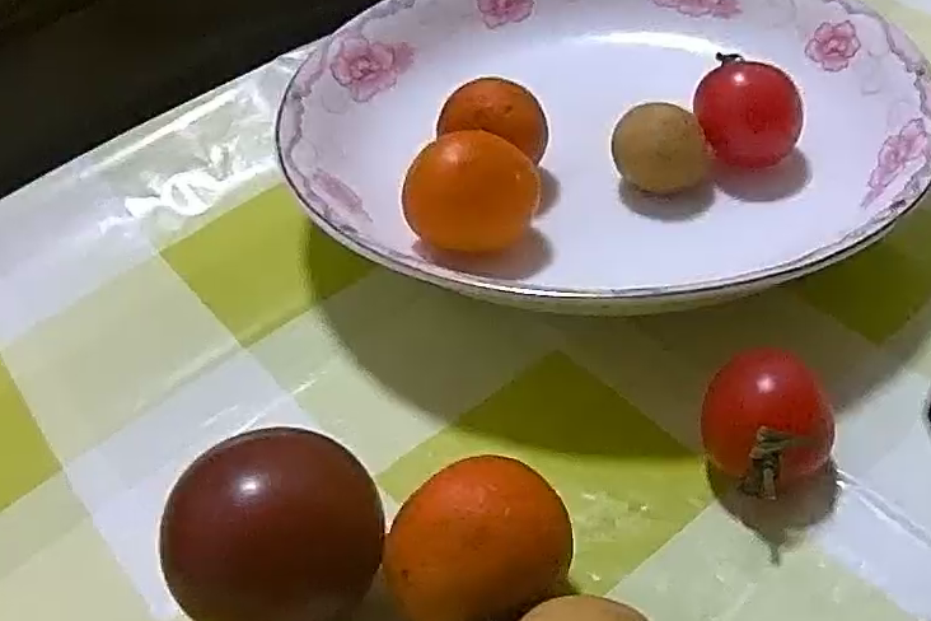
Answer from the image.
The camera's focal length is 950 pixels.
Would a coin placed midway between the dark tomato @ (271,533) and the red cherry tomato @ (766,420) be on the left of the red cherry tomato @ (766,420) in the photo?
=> yes
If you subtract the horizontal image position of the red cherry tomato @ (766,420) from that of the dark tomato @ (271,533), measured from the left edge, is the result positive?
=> no
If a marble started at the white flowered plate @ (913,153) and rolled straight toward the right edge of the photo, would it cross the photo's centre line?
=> no
